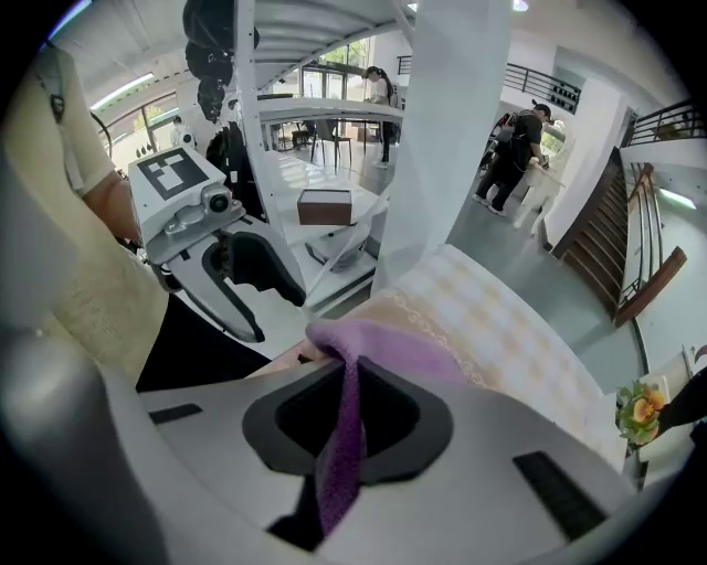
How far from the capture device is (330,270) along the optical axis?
1.044 m

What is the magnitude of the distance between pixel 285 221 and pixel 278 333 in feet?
2.157

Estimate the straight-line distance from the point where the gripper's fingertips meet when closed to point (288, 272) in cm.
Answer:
9.3

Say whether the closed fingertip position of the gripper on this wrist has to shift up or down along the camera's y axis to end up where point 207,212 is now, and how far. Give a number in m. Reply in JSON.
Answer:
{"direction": "up", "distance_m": 0.112}

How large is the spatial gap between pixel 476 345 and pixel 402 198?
0.554 metres

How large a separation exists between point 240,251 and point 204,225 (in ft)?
0.142

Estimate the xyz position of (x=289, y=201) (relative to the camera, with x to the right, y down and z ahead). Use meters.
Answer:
(-0.321, -0.388, 0.761)

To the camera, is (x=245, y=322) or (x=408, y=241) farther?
(x=408, y=241)

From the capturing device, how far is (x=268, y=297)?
1056 mm

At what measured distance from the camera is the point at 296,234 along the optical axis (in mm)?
591

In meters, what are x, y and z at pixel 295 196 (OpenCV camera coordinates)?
(-0.306, -0.428, 0.794)

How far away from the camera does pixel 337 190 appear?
64.7 centimetres

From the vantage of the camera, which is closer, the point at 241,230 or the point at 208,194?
the point at 208,194

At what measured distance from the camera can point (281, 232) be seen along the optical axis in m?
0.446

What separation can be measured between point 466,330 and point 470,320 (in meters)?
0.021

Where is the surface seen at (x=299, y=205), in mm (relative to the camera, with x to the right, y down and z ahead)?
(-202, -273, 576)

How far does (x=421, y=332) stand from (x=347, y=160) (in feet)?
10.449

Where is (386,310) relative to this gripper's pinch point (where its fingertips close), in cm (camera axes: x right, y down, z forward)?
(5.4, -0.6, 13.5)

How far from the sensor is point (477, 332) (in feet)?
0.711

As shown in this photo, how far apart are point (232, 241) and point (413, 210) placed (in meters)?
0.595

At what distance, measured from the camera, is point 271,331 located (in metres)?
0.933

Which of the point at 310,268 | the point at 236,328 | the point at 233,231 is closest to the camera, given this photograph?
the point at 236,328

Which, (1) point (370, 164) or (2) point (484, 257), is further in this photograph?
(1) point (370, 164)

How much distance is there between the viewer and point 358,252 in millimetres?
1072

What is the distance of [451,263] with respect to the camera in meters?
0.313

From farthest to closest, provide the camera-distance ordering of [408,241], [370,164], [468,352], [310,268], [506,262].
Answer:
1. [370,164]
2. [506,262]
3. [310,268]
4. [408,241]
5. [468,352]

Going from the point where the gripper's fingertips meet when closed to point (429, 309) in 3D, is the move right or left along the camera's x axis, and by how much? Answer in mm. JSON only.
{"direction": "right", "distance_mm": 123}
